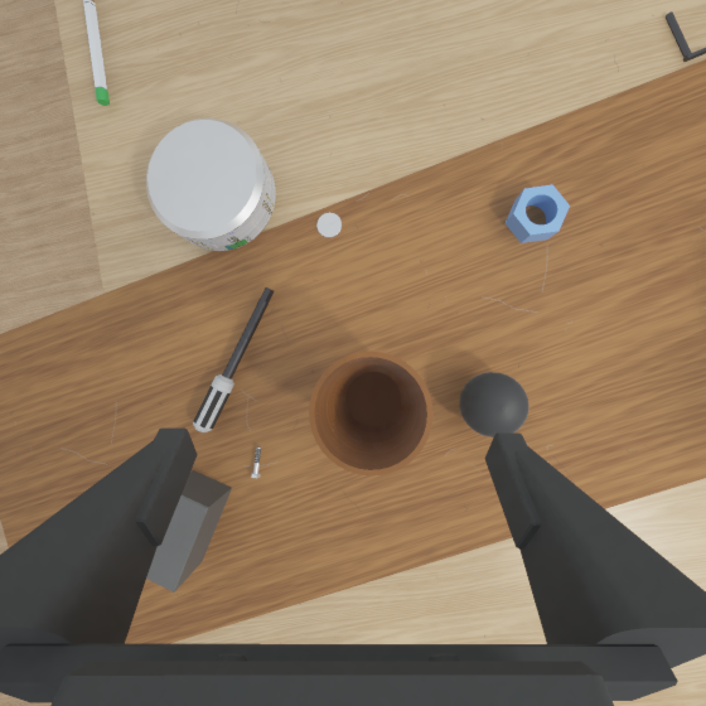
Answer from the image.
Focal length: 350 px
Between point column 46, row 141 and the bolt seen at column 256, row 463, the lens is nearest to the bolt seen at column 256, row 463.
Depth-wise, of the ball seen at column 493, row 404 and point column 518, row 153, the nearer is the ball seen at column 493, row 404.
The camera is separated from the block seen at column 189, row 531 by 23 centimetres.
The hex key seen at column 681, row 39 sits 25 centimetres from the camera.
In the real scene, the hex key seen at column 681, row 39 and the block seen at column 189, row 531 are separated by 48 centimetres, point to point.
